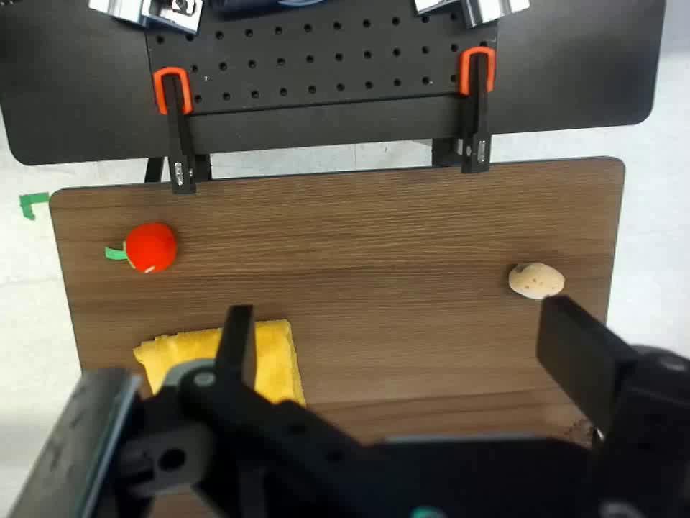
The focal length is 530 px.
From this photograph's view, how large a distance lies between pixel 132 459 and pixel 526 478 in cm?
6.9

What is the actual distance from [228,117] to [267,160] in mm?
729

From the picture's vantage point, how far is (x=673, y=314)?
1.525 meters

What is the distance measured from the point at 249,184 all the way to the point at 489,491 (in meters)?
0.508

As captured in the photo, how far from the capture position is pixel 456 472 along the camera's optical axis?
8.7 centimetres

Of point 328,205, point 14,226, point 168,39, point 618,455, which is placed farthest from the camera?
point 14,226

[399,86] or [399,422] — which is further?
[399,422]

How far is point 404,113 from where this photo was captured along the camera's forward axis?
0.481m

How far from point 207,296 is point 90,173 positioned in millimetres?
776

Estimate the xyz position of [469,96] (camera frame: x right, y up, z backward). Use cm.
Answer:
(10.9, 14.3, -47.1)

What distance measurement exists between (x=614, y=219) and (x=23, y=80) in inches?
24.12

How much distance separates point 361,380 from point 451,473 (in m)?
0.567

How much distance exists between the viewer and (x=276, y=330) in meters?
0.590

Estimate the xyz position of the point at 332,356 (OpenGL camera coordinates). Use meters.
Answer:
(-0.016, -0.116, -0.629)

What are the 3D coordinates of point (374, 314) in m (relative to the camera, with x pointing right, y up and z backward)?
(0.034, -0.064, -0.617)

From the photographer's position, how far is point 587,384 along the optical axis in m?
0.133

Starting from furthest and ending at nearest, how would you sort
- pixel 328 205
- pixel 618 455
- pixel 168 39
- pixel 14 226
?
pixel 14 226, pixel 328 205, pixel 168 39, pixel 618 455

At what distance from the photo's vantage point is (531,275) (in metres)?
0.590

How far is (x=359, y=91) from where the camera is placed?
0.469m

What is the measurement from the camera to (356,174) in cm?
56.6

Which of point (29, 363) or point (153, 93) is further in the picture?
point (29, 363)

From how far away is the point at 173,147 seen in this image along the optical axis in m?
0.437

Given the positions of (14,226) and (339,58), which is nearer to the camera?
(339,58)
